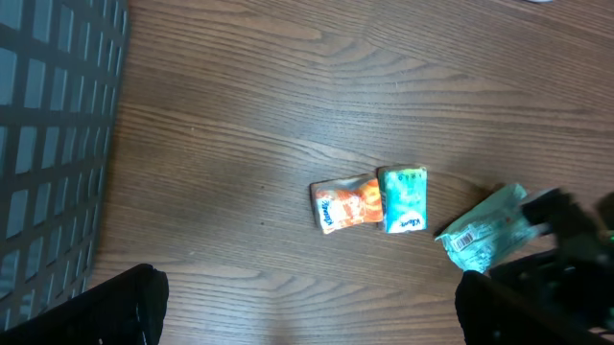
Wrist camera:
Determine the physical width of the small orange packet at (346, 197).
A: 201 millimeters
B: 122 millimeters
C: 45 millimeters
D: 74 millimeters
D: 74 millimeters
Please tell me the depth of the grey basket at (62, 34) as seen from the camera.
A: 263 millimeters
B: 185 millimeters
C: 373 millimeters
D: 530 millimeters
B: 185 millimeters
Between the grey basket at (62, 34) and the small orange packet at (346, 197), how far is it?
A: 145 millimeters
B: 269 millimeters
C: 498 millimeters
D: 78 millimeters
B: 269 millimeters
